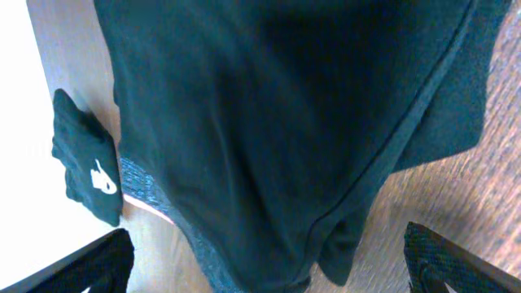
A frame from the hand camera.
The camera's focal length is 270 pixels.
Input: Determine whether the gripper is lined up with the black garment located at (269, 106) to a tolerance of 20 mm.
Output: No.
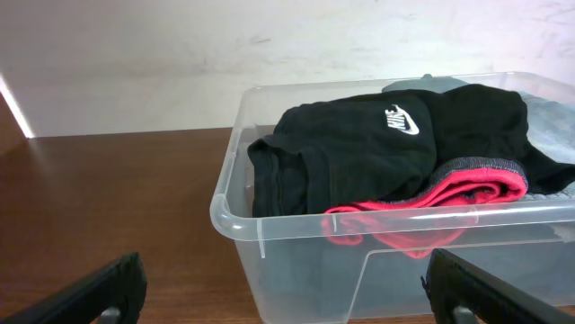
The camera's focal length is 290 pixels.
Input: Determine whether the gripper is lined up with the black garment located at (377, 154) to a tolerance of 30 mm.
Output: No.
